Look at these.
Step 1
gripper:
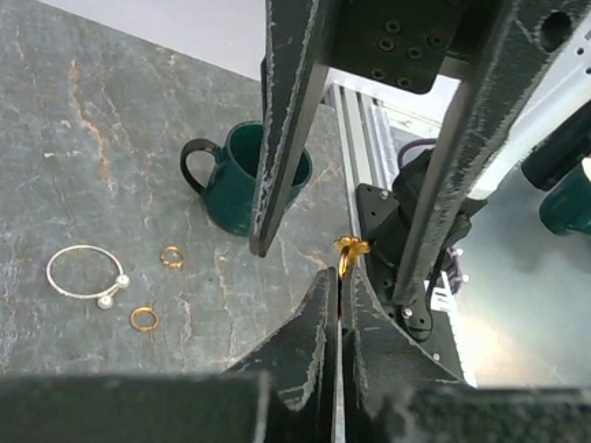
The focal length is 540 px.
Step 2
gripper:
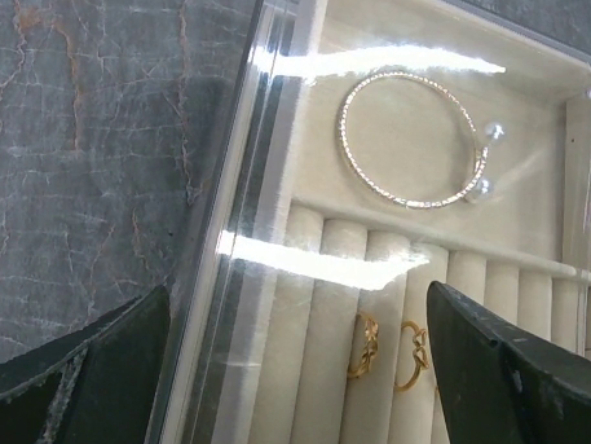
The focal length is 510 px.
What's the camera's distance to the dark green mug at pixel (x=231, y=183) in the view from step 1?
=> 0.506 m
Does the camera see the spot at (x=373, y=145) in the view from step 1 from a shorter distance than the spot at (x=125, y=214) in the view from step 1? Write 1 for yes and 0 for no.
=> 0
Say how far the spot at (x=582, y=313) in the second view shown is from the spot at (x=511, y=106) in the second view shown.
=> 0.085 m
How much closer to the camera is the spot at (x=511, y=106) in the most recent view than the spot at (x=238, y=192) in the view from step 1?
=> 0.306 m
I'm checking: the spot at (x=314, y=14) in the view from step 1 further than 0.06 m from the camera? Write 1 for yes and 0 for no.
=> 1
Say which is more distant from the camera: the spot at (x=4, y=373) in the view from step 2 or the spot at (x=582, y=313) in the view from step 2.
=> the spot at (x=582, y=313) in the view from step 2
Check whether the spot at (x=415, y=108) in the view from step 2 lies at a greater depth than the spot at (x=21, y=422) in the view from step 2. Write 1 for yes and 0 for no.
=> 1
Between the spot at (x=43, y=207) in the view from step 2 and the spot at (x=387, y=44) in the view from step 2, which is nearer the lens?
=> the spot at (x=387, y=44) in the view from step 2
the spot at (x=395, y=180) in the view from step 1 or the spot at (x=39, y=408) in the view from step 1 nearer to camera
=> the spot at (x=39, y=408) in the view from step 1
